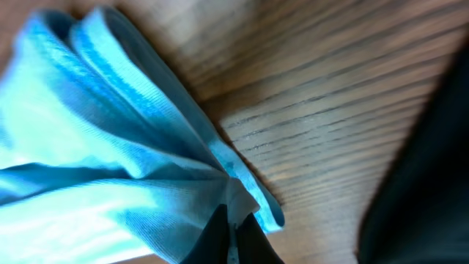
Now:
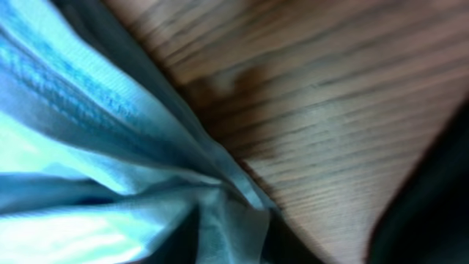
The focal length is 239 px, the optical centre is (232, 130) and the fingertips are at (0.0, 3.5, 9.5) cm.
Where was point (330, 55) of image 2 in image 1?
[316, 78]
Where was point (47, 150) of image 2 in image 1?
[92, 143]
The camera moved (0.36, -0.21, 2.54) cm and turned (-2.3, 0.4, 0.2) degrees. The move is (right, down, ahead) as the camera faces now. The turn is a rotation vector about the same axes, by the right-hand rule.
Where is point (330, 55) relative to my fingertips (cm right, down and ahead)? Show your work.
Same point in image 1: (316, 78)
Lens distortion: small
Corrected for the turn = (316, 78) rotated by (2.3, -0.4, -0.2) degrees = (315, 68)
Shift in x = 315 - 330 = -15 px
Pixels from centre = 315 - 232 = 83 px
Depth = (focal length * move right - pixels from centre * move ahead) / shift = (239 * 0.36 - 83 * 2.54) / (-15) = (86.04 - 210.82) / (-15) = -124.78 / (-15) = 8.3 cm
Right of the camera = (x - centre x) * depth / focal length = (330 - 232) * 8.3 / 239 = 3.4 cm
Down from the camera = (y - centre y) * depth / focal length = (55 - 130) * 8.3 / 239 = -2.6 cm
Offset = (right, down, depth) - fingertips = (3.4, -2.6, 8.3) - (0.0, 3.5, 9.5) = (3.4, -6.1, -1.2) cm
Is that point where the fingertips would close? no
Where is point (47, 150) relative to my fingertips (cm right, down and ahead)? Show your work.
Same point in image 1: (92, 143)
Lens distortion: small
Corrected for the turn = (92, 143) rotated by (2.3, -0.4, -0.2) degrees = (90, 134)
Shift in x = 90 - 47 = 43 px
Pixels from centre = 90 - 232 = -142 px
Depth = (focal length * move right - pixels from centre * move ahead) / shift = (239 * 0.36 - (-142) * 2.54) / 43 = (86.04 - (-360.68)) / 43 = 446.72 / 43 = 10.4 cm
Right of the camera ~ -8.2 cm
Down from the camera ~ 0.9 cm
Offset = (right, down, depth) - fingertips = (-8.2, 0.9, 10.4) - (0.0, 3.5, 9.5) = (-8.2, -2.6, 0.9) cm
Is that point where the fingertips would close? no
